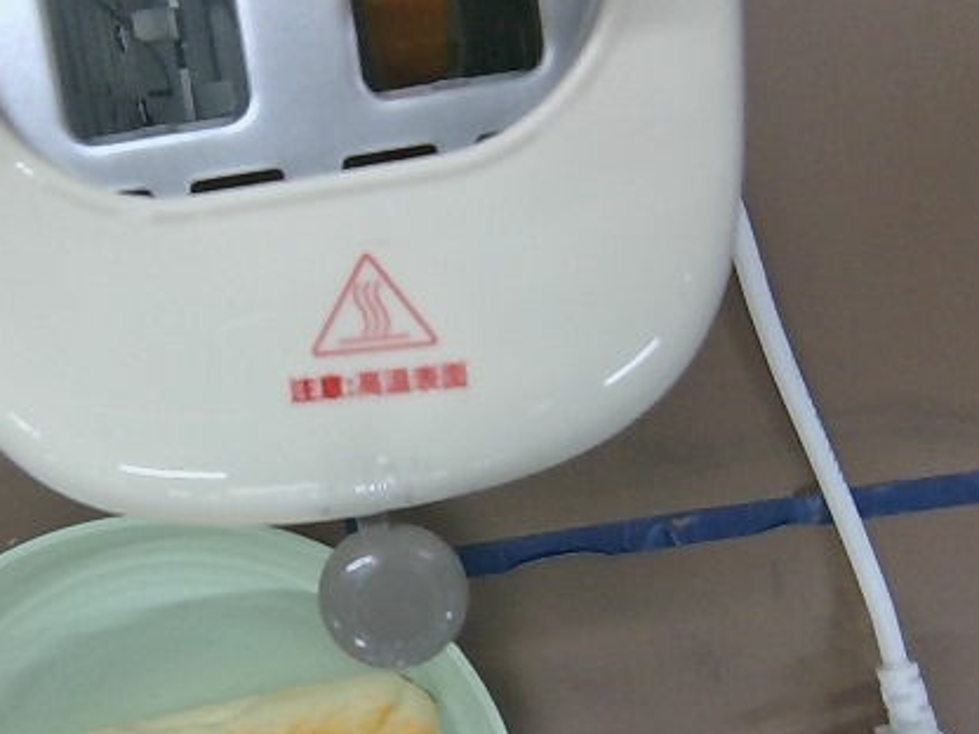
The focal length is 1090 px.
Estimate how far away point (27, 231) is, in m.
0.15
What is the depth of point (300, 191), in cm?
15.3
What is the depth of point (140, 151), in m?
0.16
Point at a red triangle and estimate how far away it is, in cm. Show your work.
Pixel: (373, 318)
Edges: (365, 255), (376, 350)
Span in pixels = √((376 - 365)² + (350 - 255)²) = 96 px
Physical span ≈ 1.4 cm
Distance from the camera = focal length × physical span / span in pixels = 1090 × 1.4 / 96 = 15.9 cm
